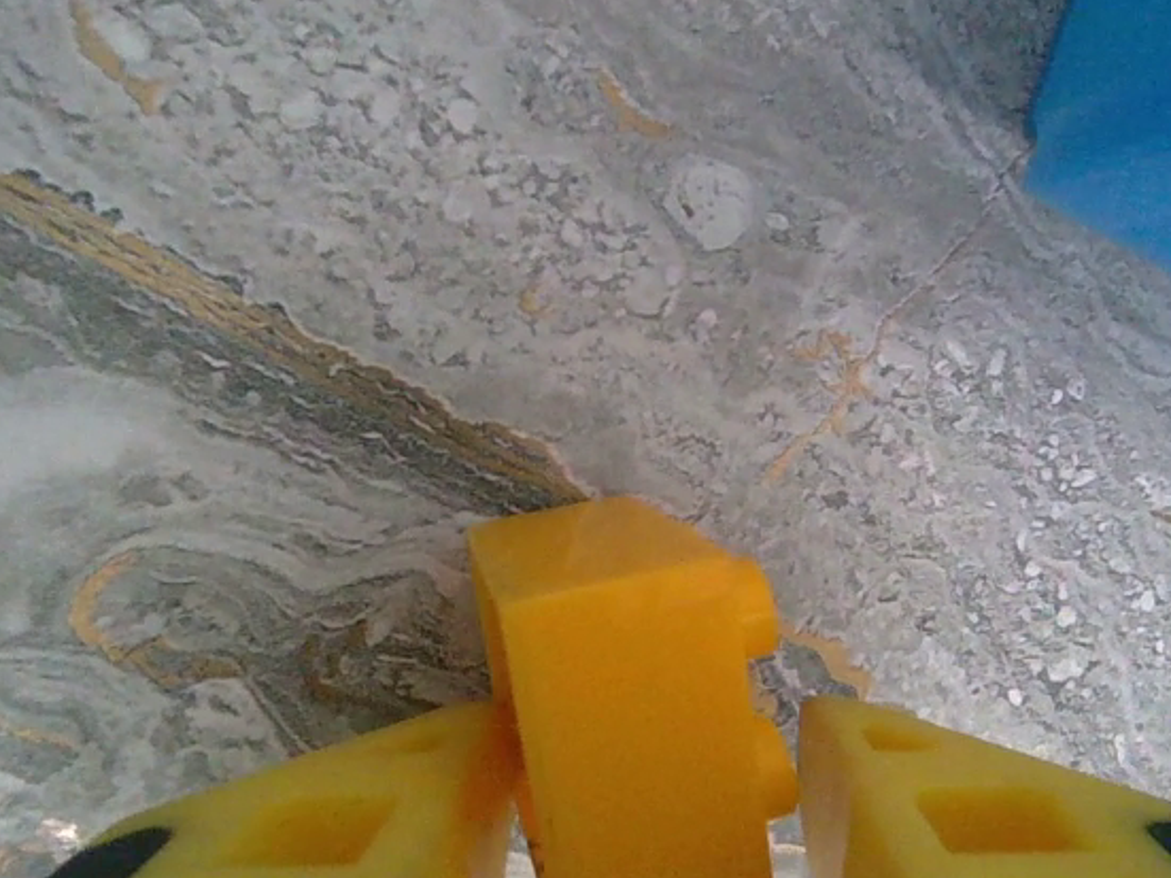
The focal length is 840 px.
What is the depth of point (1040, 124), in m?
0.100
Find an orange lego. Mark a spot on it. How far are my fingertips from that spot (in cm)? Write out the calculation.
Where the fingertips would meet: pixel (651, 744), depth ≈ 9.3 cm
Orange lego: pixel (625, 626), depth ≈ 7.0 cm
Forward = object depth - fingertip depth = 7.0 - 9.3 = -2.3 cm
Right of the fingertips ≈ -0.2 cm
Down from the fingertips ≈ -1.9 cm
Straight-line distance = √(forward² + right² + down²) = √((-2.3)² + (-0.2)² + (-1.9)²) = 3.0 cm
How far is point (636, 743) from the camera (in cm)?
7.2
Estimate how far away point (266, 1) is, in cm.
8.2
